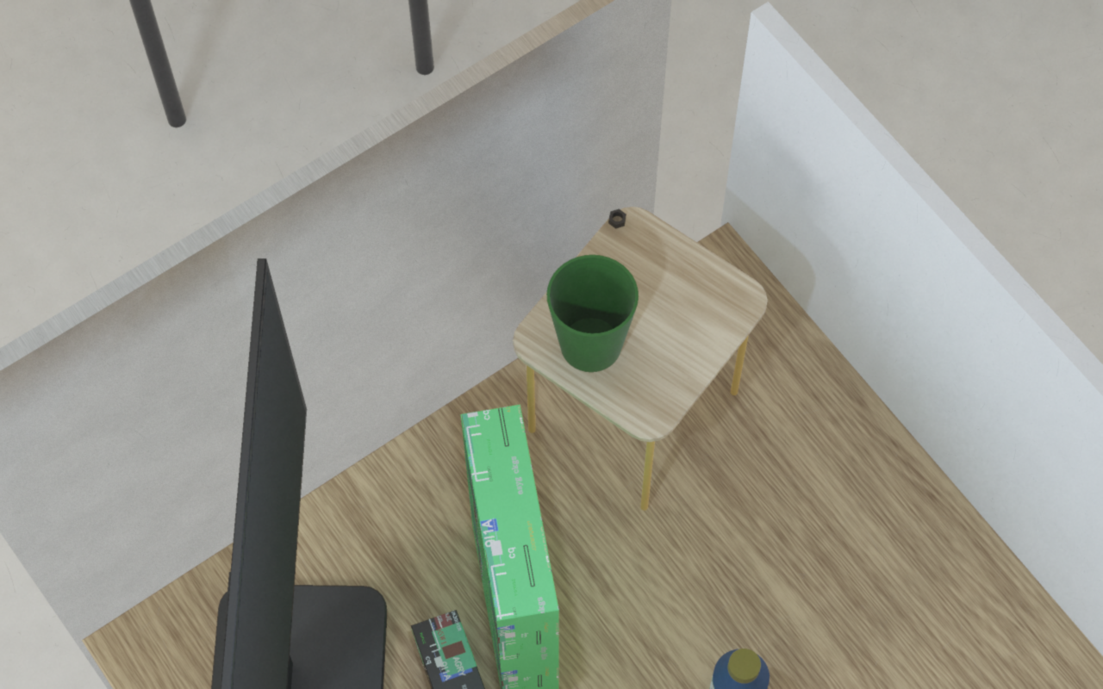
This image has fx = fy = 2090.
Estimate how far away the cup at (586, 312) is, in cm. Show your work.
Actual size ≈ 10.9 cm
Edge pixels: (569, 364), (605, 257)
Size in the image = √((605 − 569)² + (364 − 257)²) = 113 px
Depth = focal length × actual size ÷ size in the image = 2090 × 10.9 ÷ 113 = 201.6 cm
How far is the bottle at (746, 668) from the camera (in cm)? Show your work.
Actual size ≈ 5.0 cm
Edge pixels: (714, 668), (768, 668)
Size in the image = 768 − 714 = 54 px
Depth = focal length × actual size ÷ size in the image = 2090 × 5.0 ÷ 54 = 193.5 cm
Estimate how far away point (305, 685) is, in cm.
206.0
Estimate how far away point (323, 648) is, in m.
2.076
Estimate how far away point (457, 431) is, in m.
2.188
